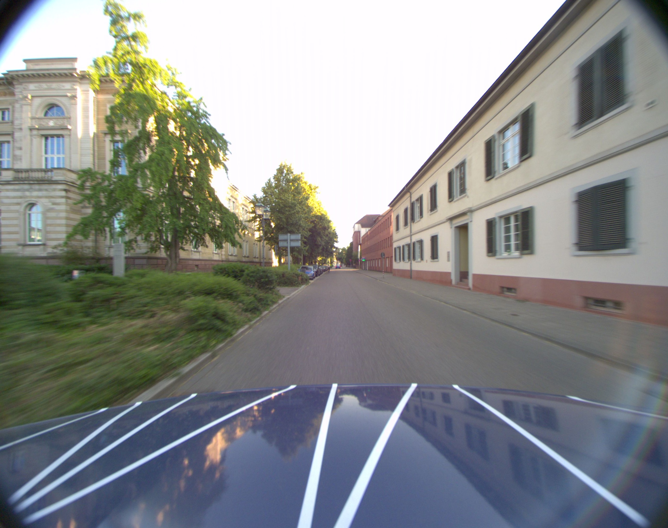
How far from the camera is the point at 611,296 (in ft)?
18.7

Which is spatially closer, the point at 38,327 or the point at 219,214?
the point at 38,327

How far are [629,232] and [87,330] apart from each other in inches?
482

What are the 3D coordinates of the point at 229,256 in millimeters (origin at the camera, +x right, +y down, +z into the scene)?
(-17779, -1692, 39396)

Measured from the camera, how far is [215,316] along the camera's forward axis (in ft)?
15.3

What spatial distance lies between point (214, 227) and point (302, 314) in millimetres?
14105

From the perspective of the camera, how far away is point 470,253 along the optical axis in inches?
462

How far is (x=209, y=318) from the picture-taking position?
441cm

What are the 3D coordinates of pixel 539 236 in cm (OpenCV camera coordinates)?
(672, -98, 772)

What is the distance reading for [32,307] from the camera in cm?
465

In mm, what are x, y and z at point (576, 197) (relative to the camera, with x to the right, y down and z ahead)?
(6707, -1925, 6525)

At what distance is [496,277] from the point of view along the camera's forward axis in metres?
9.82

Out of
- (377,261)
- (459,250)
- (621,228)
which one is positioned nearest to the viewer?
(621,228)

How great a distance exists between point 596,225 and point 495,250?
12.4 feet

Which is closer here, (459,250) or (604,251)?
(604,251)

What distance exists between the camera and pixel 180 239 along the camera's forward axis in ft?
53.2

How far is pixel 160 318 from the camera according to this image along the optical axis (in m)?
5.51

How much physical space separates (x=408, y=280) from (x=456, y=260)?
6.63m

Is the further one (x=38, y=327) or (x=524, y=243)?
(x=524, y=243)

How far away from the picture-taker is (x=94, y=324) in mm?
5172

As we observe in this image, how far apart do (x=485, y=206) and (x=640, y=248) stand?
222 inches

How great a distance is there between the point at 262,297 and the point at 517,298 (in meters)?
9.38

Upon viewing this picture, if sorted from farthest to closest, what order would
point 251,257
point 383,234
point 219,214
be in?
1. point 251,257
2. point 383,234
3. point 219,214
